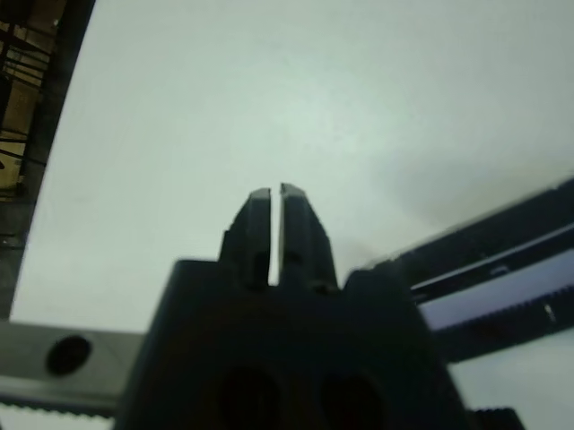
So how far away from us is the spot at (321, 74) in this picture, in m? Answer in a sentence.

The spot at (321, 74) has a depth from the camera of 0.186 meters.

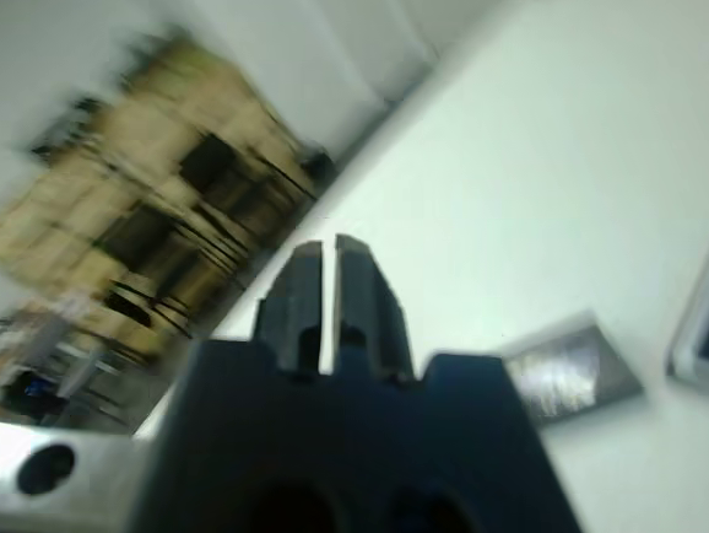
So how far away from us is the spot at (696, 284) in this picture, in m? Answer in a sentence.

The spot at (696, 284) has a depth from the camera of 0.252 meters.

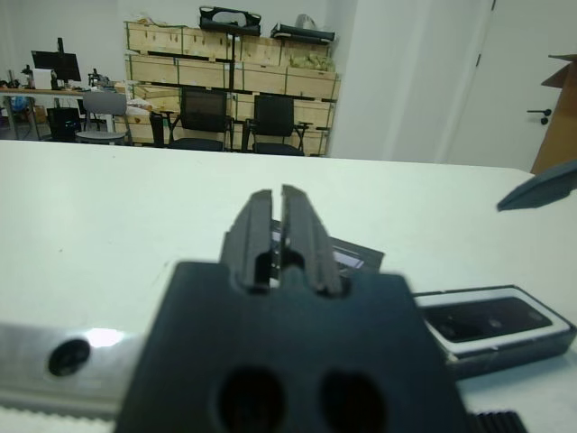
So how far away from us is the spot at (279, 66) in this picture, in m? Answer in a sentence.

The spot at (279, 66) has a depth from the camera of 2.622 meters.

